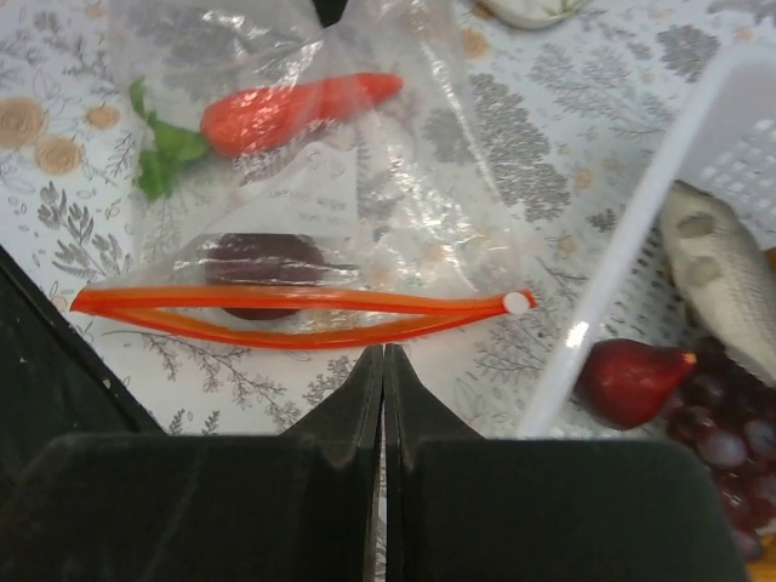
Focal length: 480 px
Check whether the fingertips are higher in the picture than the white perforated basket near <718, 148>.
no
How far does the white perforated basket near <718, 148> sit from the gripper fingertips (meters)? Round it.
0.29 m
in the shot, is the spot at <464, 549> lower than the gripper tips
yes
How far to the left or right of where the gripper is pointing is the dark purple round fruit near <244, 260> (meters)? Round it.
0.09 m to the left
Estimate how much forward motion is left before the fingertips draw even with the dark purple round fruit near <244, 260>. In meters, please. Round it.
0.12 m
